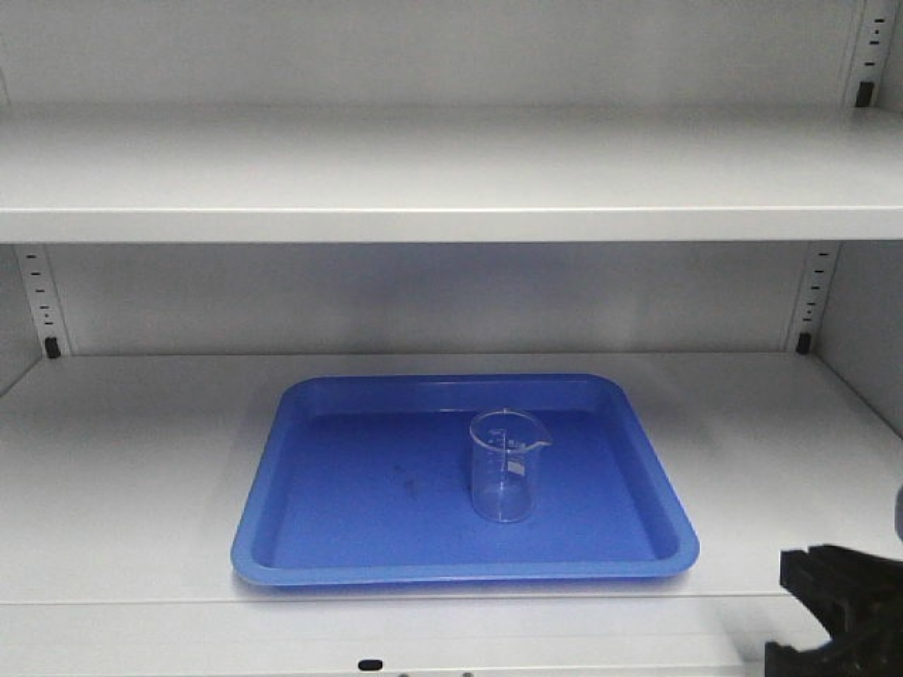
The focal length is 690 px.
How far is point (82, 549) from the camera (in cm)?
53.0
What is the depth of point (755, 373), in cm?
77.6
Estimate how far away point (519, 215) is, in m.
0.376
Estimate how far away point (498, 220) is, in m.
0.376
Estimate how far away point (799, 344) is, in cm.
81.2
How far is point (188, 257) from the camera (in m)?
0.767
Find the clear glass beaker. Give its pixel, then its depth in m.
(501, 481), 0.586 m
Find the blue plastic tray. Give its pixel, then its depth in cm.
(354, 483), 59.7 cm
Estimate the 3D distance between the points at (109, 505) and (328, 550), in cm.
19.7
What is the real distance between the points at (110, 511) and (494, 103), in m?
0.516
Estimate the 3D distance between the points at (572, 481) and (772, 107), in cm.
43.5
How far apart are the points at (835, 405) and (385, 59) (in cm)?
57.4
